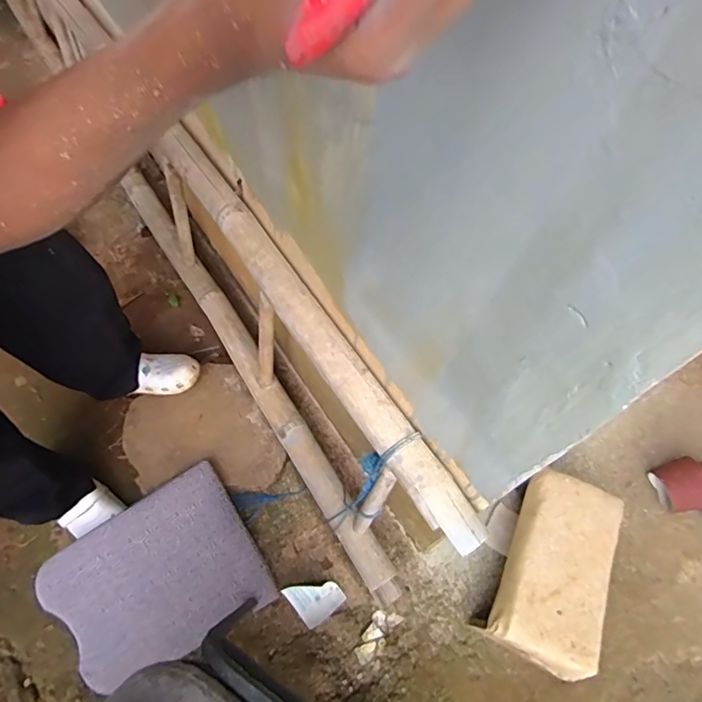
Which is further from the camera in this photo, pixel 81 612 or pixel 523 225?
pixel 81 612

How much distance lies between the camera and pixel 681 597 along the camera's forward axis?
3.418 feet

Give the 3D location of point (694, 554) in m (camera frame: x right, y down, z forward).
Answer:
(0.762, 0.451, 1.087)

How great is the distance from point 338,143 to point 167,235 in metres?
0.90

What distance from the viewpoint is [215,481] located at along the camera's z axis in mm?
1023

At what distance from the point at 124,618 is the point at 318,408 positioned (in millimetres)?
590

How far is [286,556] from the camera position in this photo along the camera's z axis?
42.59 inches

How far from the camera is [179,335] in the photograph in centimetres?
129.7

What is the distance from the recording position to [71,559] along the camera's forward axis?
0.94 meters

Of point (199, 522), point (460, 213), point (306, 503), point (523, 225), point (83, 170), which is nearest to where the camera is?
point (83, 170)

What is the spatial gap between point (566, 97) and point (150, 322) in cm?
121.3

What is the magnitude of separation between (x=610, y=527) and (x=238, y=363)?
854 millimetres

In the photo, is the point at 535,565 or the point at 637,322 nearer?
the point at 637,322

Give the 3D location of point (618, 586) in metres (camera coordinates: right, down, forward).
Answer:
(0.576, 0.507, 1.053)

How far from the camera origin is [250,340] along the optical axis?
3.902 feet

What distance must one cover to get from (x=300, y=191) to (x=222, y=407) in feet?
2.05

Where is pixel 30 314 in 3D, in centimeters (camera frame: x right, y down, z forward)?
(-53.1, -6.0, 81.7)

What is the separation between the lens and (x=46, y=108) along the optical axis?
26.5cm

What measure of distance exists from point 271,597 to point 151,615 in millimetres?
236

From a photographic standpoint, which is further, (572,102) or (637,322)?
(637,322)

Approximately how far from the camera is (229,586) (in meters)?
1.00

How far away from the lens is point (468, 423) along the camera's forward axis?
601 mm

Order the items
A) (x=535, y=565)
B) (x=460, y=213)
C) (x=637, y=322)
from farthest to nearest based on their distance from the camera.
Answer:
(x=535, y=565), (x=460, y=213), (x=637, y=322)
